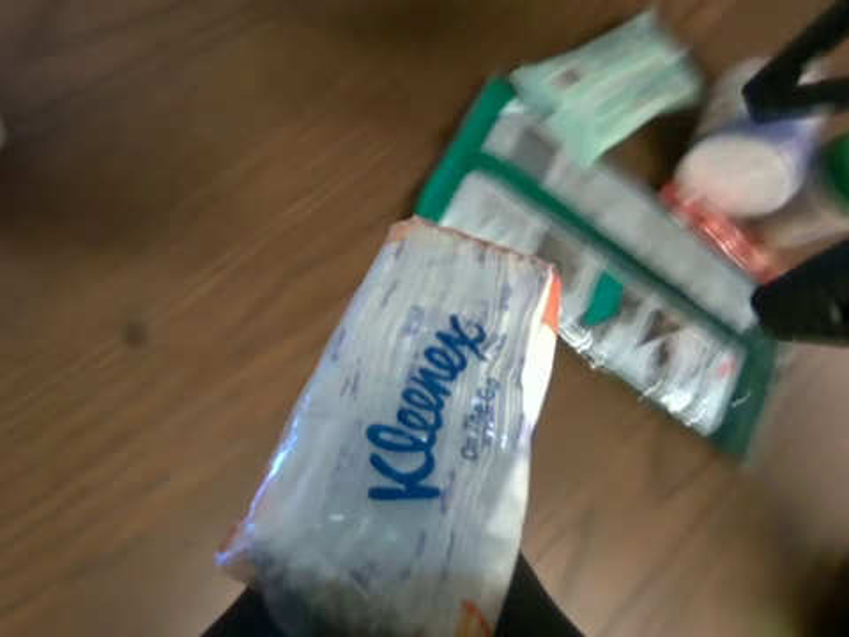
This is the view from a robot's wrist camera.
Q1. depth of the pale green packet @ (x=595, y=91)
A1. 15.8 inches.

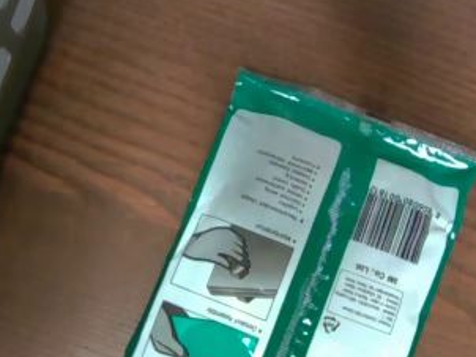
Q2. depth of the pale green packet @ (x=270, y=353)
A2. 9.9 inches.

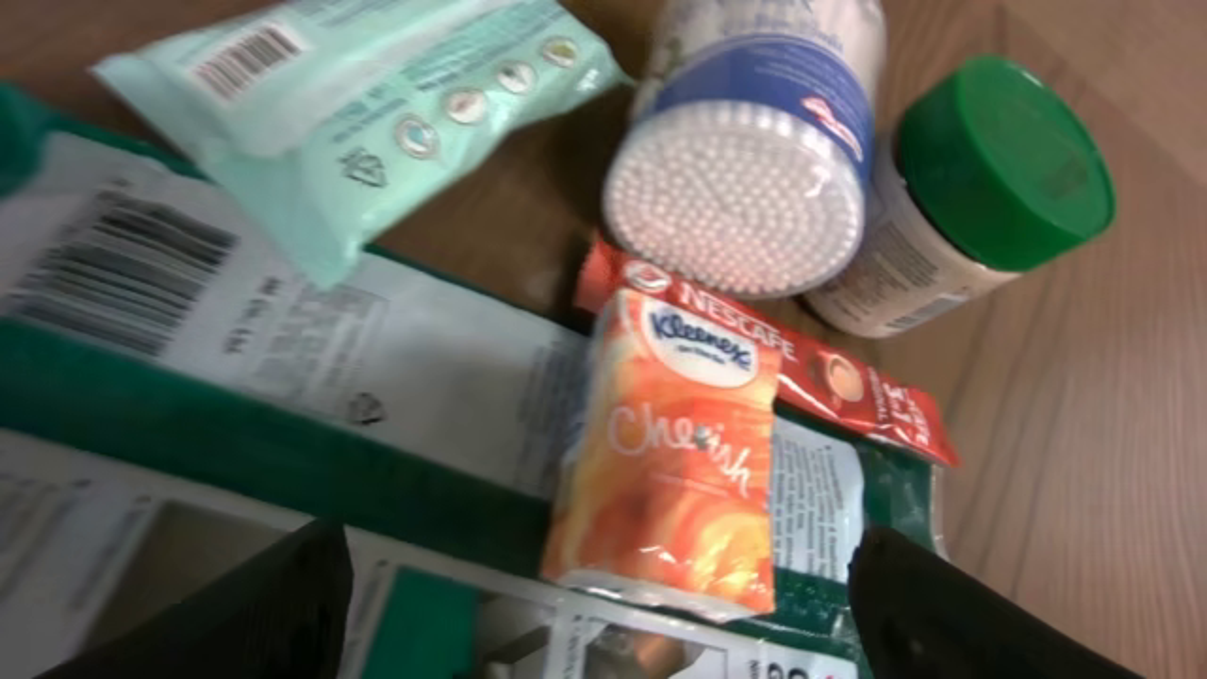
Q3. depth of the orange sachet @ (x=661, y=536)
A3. 5.2 inches.

